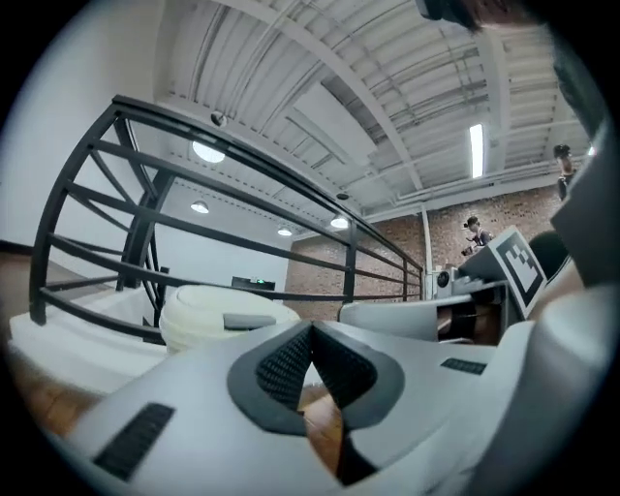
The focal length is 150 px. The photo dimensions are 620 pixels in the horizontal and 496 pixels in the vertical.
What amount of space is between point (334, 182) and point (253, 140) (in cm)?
237.2

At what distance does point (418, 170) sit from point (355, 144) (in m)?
1.763

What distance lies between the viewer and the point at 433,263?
295.8 centimetres

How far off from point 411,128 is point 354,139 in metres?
1.133

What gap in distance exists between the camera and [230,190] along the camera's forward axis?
0.518 meters

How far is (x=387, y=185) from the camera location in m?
3.359

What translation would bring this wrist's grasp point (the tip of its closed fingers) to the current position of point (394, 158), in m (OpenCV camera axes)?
(1.822, -1.995, 2.555)

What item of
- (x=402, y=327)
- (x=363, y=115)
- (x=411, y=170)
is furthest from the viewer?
(x=411, y=170)

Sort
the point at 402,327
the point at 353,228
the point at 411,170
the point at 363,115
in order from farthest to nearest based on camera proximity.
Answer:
1. the point at 411,170
2. the point at 363,115
3. the point at 353,228
4. the point at 402,327

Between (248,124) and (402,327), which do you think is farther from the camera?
(248,124)

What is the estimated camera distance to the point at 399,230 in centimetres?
384.1

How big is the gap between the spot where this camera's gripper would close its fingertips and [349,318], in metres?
0.028

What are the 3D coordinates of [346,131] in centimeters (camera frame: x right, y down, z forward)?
(59.5, -195.9, 206.4)

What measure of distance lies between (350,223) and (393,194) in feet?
11.148

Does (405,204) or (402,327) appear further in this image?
(405,204)

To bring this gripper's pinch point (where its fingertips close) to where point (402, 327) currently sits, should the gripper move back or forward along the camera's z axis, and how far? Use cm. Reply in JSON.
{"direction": "back", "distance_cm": 2.2}

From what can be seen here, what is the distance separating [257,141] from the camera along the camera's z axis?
2583 millimetres

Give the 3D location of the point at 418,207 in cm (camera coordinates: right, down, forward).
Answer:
(294.8, -107.1, 341.0)

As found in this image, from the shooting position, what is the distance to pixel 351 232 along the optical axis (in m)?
1.076

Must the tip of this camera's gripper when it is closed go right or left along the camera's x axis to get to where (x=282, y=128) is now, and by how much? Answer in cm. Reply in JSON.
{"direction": "left", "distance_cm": 59.2}

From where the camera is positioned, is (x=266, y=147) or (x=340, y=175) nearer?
(x=266, y=147)

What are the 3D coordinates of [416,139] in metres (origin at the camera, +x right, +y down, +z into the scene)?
(2.025, -2.088, 2.081)

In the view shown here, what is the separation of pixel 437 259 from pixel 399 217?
1611 mm

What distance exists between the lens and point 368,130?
2206 millimetres

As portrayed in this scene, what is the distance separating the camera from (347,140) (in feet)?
7.396

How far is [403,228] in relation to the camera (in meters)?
3.774

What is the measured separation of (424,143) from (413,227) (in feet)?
7.140
